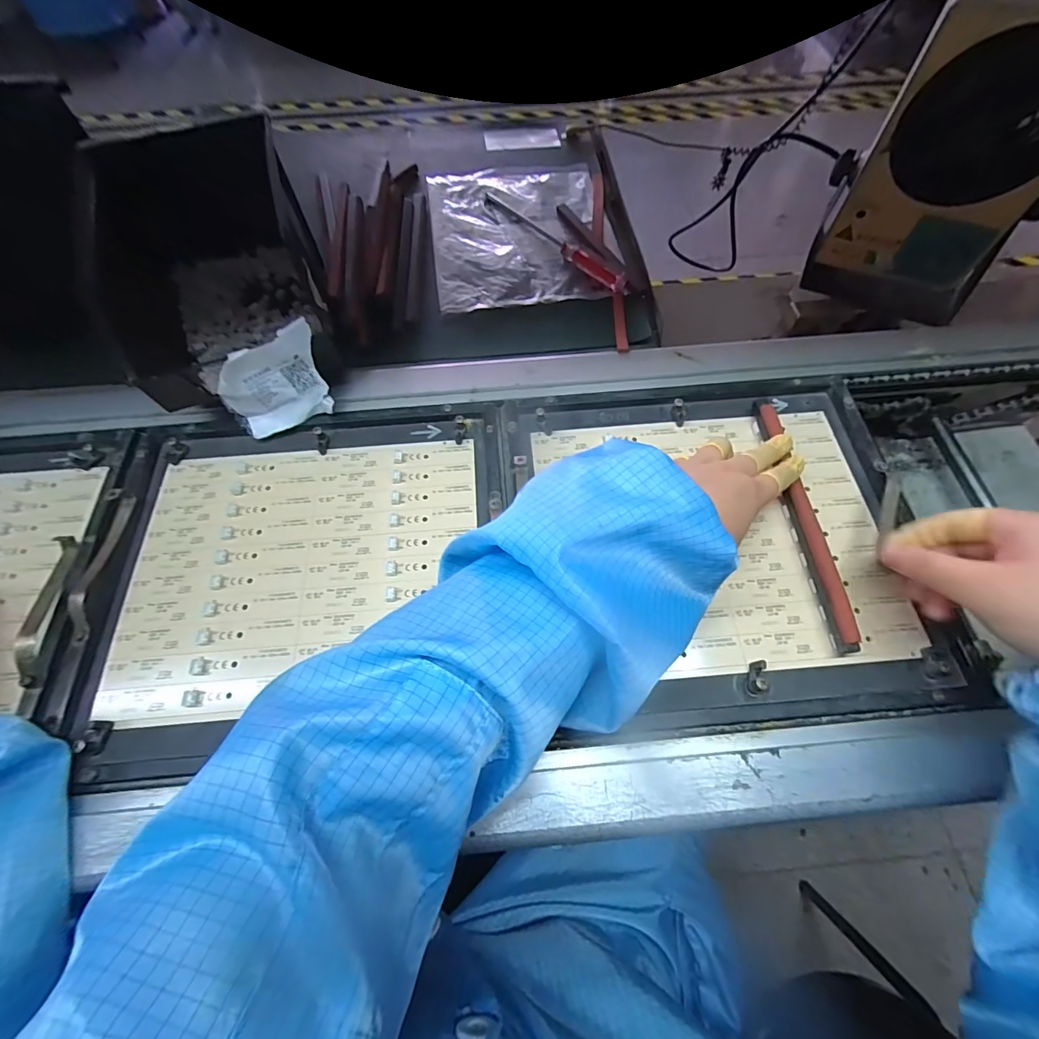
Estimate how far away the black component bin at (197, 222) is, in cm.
39.6
